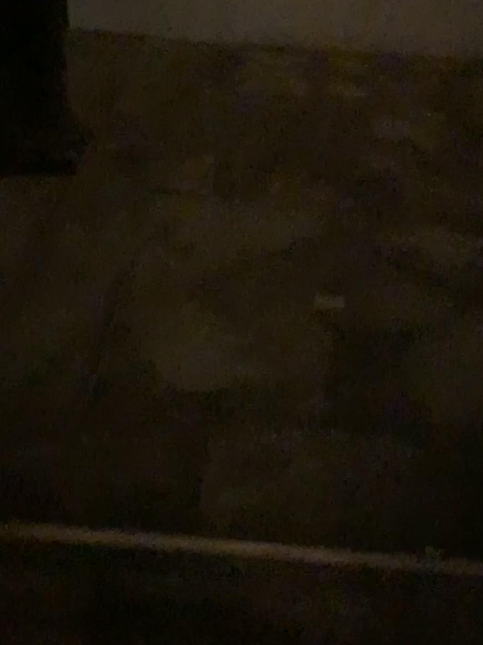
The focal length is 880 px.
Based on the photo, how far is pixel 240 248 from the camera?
176 inches

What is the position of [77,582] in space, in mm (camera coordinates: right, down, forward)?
(-421, 664, 2255)

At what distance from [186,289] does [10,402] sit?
1.07 m

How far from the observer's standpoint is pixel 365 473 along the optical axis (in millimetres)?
3123

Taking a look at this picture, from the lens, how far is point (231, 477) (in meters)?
3.08

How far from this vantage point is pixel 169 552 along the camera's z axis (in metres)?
2.47

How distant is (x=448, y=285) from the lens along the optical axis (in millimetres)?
4246

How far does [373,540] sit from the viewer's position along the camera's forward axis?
8.95 feet

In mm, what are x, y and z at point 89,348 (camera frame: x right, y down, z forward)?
(-635, 107, 3698)

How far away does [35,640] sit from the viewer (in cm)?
197

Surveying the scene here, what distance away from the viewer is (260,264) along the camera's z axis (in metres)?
4.34

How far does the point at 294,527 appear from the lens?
9.20ft

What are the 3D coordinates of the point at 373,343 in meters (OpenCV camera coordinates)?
(0.57, 0.09, 3.82)

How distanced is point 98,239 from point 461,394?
6.51ft
